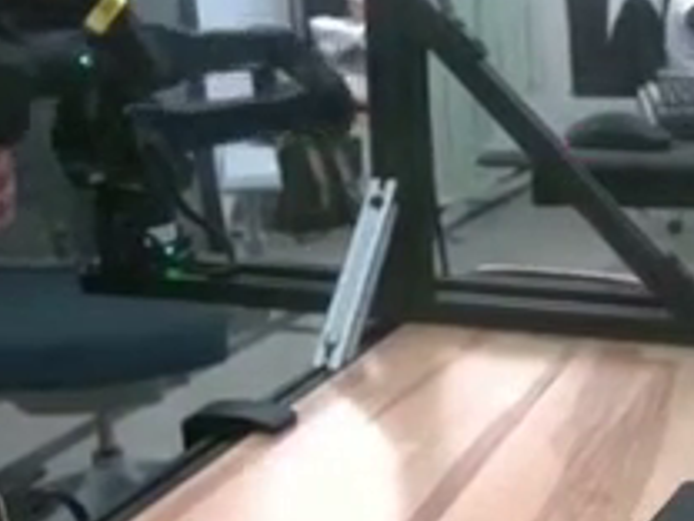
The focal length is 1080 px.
distance from camera to the point at (655,298) ... 774 millimetres.
the point at (135,121) z-depth ... 892 millimetres.
extra depth of the point at (18,432) over the point at (675,465) ... 2314 millimetres.
the point at (231,58) z distance from camera ... 869 millimetres.
